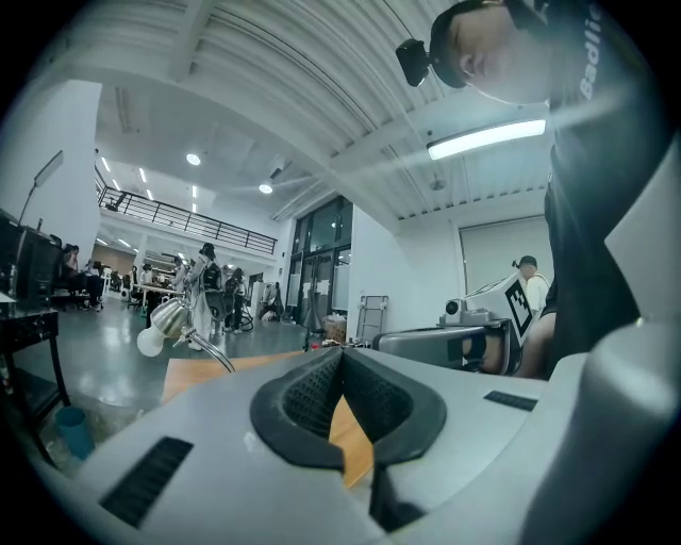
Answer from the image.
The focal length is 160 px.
**which is deeper point (309, 234) or point (244, 154)**
point (309, 234)

**So is point (344, 163) further from the camera than 4 meters, would you say? Return a boolean.**
false

**I want to know how far point (421, 176) is from the camera. Give it in meters.**
1.92 meters

**If I'm looking through this camera, how far away is point (306, 147)? Give it in meters.**
1.46 meters

**Of point (282, 128) and point (425, 307), which has the smaller depth?**
point (282, 128)

**How far from point (309, 234) is point (306, 147)? Give it in meters.**
4.17 meters

